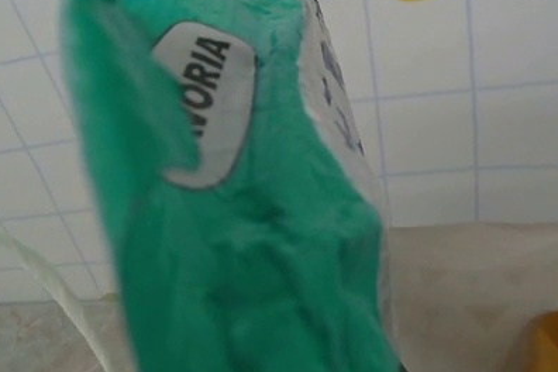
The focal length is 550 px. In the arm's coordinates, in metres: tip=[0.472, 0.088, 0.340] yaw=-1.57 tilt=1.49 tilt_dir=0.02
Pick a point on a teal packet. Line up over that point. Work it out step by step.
Teal packet: at (237, 192)
Going straight down, the gripper lands at: (293, 339)
Error right in the picture: about 0.004 m
Error up in the picture: about -0.012 m (measured in the arm's xy plane; from this camera angle, the point appears above the landing spot)
Picture right, in the arm's axes = (cos(yaw), sin(yaw)) = (cos(-1.57), sin(-1.57)) = (0.001, -1.000)
Picture up, in the arm's axes = (-sin(yaw), cos(yaw)) = (1.000, 0.001)
Move = error right * picture right + error up * picture up = 0.004 * (0.001, -1.000) + (-0.012) * (1.000, 0.001) = (-0.012, -0.004) m
Goal = tip + move = (0.472, 0.088) + (-0.012, -0.004) = (0.460, 0.084) m
Length of the move = sqrt((-0.012)^2 + (-0.004)^2) = 0.013 m
Lined up before the move (within 0.02 m)? 0.013 < 0.02, so yes
